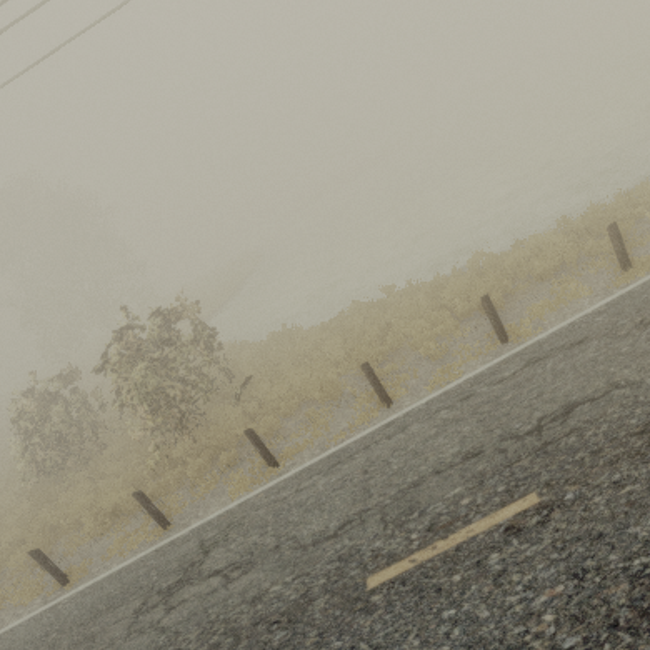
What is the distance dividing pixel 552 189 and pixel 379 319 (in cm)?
893

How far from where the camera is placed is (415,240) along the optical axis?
74.5 ft

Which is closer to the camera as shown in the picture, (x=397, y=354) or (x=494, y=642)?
(x=494, y=642)

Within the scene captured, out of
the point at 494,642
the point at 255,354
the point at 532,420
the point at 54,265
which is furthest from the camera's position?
the point at 54,265

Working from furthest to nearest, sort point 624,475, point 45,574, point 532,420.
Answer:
1. point 45,574
2. point 532,420
3. point 624,475

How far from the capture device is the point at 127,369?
13.8 m

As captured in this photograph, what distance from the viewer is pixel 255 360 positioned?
698 inches

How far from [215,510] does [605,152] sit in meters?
17.7

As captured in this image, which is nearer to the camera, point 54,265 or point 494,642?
point 494,642

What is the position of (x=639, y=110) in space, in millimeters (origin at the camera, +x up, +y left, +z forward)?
(8692, -12881, 21532)

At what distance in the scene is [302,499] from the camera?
8583mm

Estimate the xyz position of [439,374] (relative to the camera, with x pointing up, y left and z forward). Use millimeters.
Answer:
(-984, -2263, 10263)

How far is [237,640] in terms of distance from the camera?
253 inches

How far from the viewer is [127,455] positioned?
16.0 m

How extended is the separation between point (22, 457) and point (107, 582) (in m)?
9.64

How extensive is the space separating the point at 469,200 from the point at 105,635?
21247 mm

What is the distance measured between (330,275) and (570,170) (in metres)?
11.3

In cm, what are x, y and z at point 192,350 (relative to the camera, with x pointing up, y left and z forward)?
(-73, 344, 1435)

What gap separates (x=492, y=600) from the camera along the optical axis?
195 inches

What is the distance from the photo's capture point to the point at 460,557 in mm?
5622

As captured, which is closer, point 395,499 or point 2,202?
point 395,499
